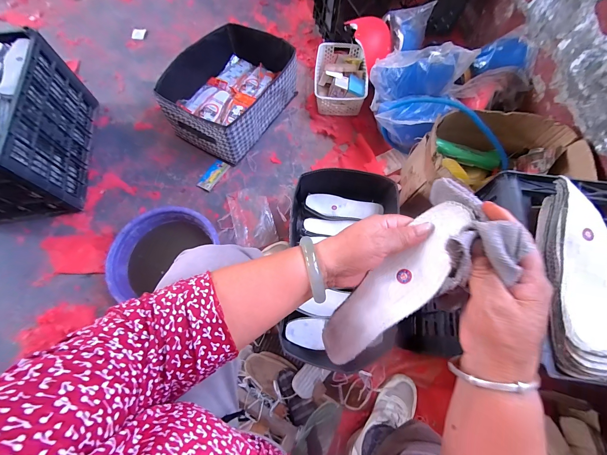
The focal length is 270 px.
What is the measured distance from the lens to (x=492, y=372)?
0.217 m

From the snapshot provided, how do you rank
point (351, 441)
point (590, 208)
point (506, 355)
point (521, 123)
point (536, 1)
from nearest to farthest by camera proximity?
point (506, 355), point (590, 208), point (351, 441), point (521, 123), point (536, 1)

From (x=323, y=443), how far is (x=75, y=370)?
0.632m

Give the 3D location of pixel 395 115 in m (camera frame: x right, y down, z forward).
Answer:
(0.290, -0.352, 0.838)

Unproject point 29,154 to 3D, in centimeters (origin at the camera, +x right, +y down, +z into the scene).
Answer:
(-74.0, -19.8, 72.1)

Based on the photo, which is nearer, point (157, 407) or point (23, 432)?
point (23, 432)

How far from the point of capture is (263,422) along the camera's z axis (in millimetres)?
648

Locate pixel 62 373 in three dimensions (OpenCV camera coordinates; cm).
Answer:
(-17.1, 10.3, 18.9)

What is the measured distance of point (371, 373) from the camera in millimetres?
711

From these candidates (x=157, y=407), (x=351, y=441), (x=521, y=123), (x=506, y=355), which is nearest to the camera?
(x=506, y=355)

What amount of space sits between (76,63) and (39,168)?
0.629 meters

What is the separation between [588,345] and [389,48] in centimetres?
102.8

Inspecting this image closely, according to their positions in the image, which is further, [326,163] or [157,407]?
[326,163]

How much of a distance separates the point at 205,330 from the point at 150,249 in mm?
649

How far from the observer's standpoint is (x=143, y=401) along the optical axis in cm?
22.7

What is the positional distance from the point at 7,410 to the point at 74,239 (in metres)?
0.890

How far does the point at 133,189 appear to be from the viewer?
90.5cm

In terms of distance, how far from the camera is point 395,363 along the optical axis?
28.77 inches

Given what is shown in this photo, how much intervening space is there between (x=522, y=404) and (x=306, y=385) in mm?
549

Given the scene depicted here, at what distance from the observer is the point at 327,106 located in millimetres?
1010

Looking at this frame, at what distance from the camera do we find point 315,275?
0.276 metres

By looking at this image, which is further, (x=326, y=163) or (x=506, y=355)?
(x=326, y=163)

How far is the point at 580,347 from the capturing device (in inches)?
11.49
